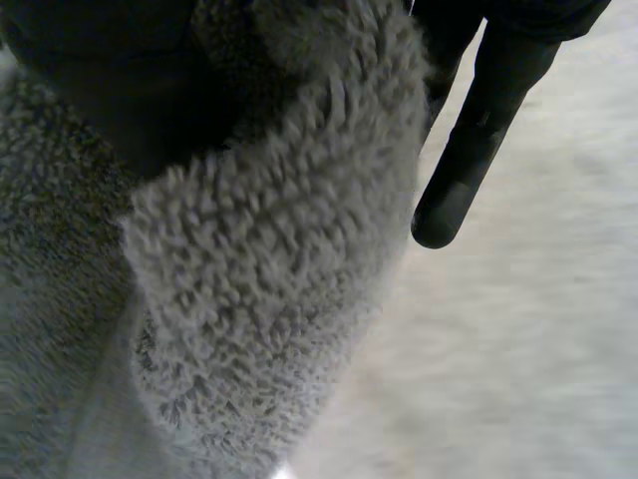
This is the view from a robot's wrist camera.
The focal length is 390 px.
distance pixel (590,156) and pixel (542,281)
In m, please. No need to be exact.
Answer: 0.18
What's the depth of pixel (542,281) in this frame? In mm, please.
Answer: 494
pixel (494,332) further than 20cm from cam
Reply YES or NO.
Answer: YES
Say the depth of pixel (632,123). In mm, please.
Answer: 518
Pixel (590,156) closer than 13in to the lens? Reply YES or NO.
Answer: NO
